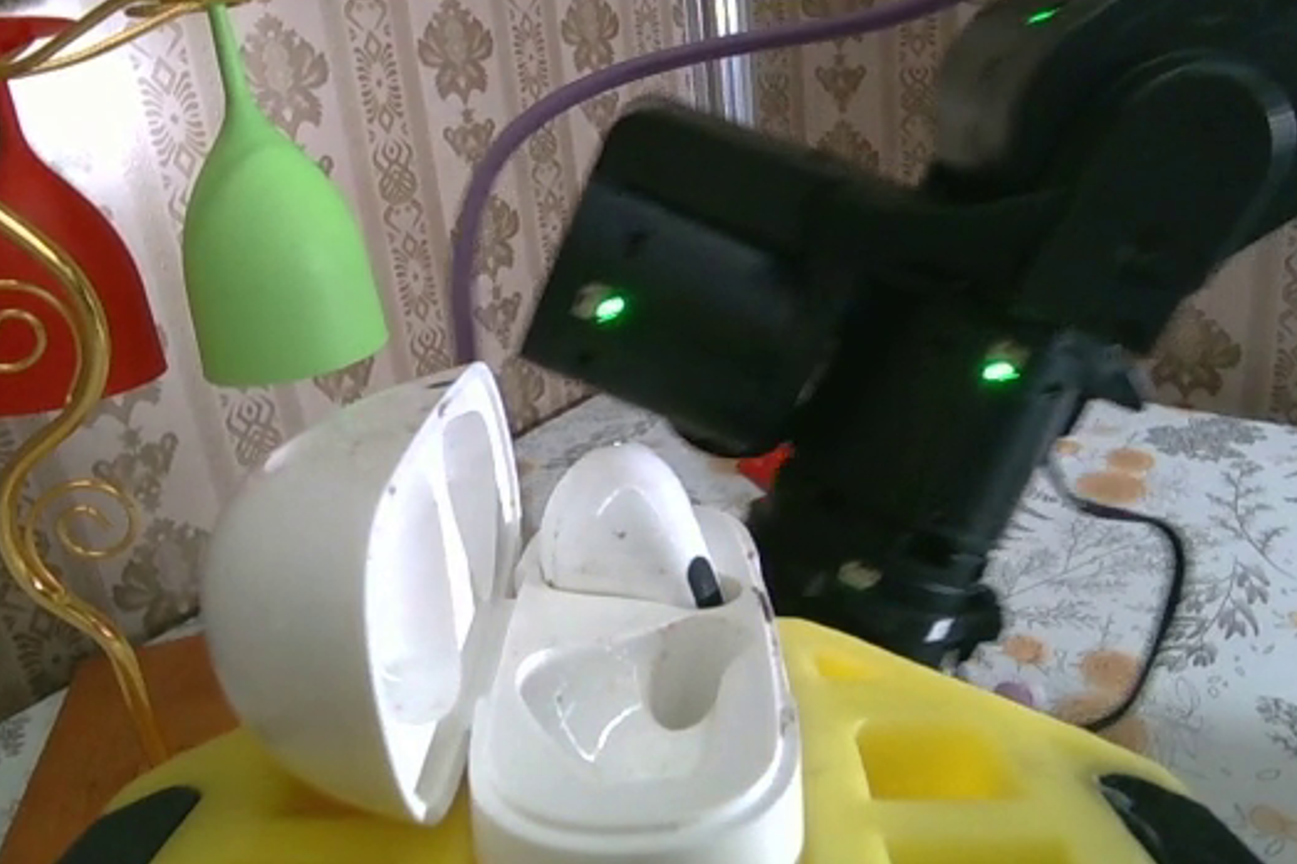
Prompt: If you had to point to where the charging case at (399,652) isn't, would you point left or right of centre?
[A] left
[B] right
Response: B

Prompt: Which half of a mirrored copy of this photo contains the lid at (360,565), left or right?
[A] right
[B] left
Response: A

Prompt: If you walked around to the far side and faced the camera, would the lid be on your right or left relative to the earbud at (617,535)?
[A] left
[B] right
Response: B

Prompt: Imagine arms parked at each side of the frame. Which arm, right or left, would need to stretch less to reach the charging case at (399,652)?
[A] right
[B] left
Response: B

